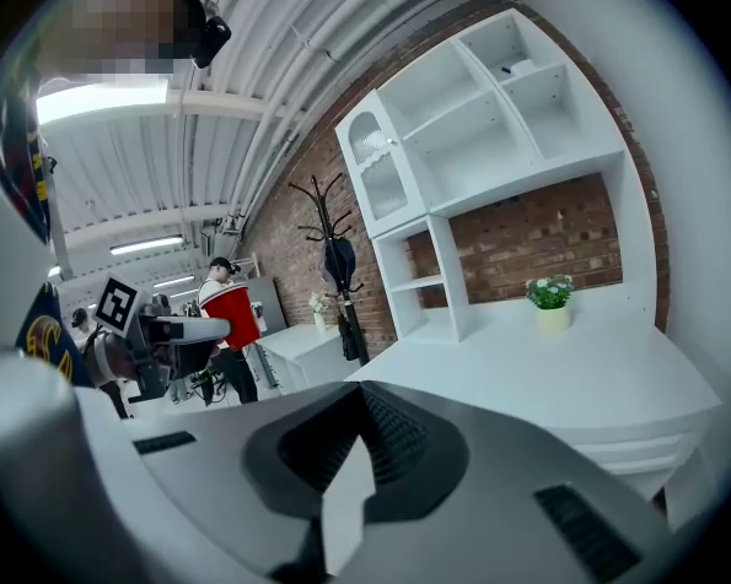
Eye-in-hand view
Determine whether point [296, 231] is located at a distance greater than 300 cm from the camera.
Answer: no
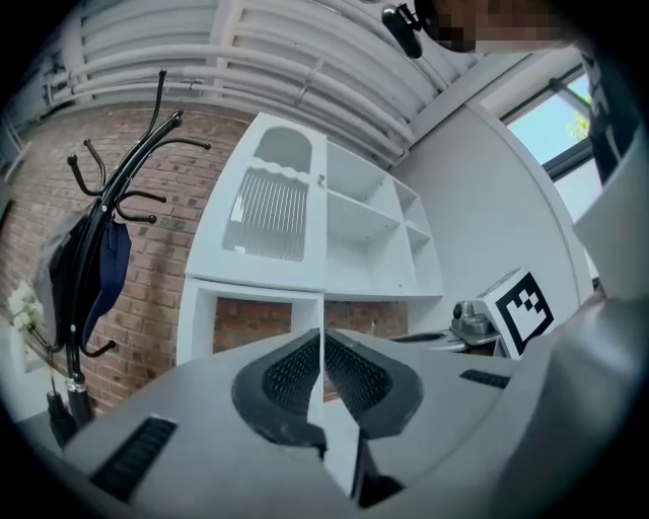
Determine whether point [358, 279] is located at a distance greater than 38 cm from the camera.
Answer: yes
